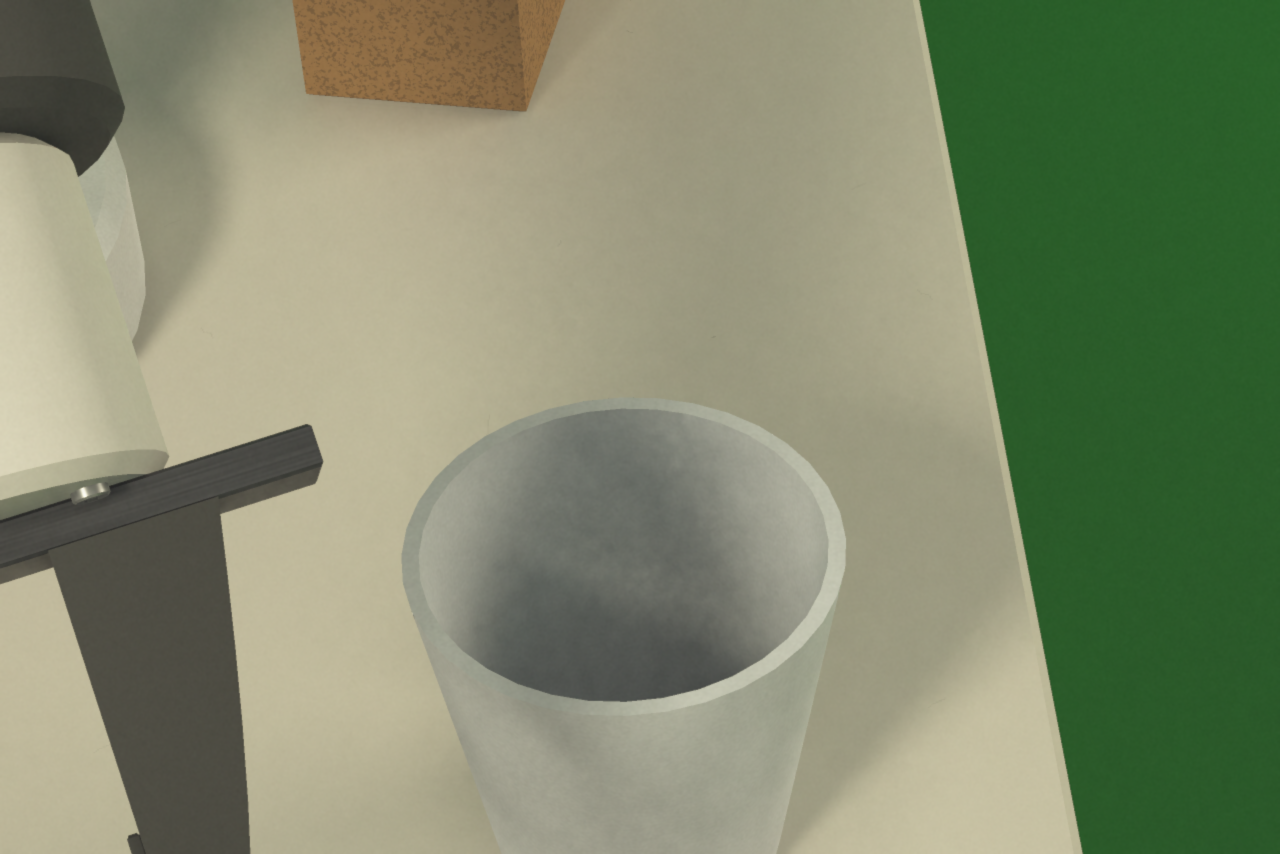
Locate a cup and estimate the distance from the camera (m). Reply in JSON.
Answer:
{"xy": [627, 610], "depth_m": 0.541}

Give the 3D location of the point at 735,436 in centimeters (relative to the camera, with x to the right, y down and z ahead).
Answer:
(1.7, 0.2, 51.1)

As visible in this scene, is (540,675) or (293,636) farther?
(293,636)

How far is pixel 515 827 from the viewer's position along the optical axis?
0.505 m

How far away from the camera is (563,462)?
1.705 feet

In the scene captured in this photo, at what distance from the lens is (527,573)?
0.528 meters

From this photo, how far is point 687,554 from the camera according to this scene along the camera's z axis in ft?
1.742

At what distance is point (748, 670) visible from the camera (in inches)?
18.41

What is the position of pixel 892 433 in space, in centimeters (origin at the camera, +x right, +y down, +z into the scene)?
(5.5, 0.1, 61.7)

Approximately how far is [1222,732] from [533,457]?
0.911 metres

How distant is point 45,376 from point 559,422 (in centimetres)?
17.0

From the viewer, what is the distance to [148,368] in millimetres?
642

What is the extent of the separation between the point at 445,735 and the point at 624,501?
0.067m

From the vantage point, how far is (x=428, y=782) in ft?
1.806

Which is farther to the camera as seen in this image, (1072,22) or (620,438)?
(1072,22)

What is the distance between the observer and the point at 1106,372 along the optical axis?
1.555 meters

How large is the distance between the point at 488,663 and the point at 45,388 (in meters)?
0.183
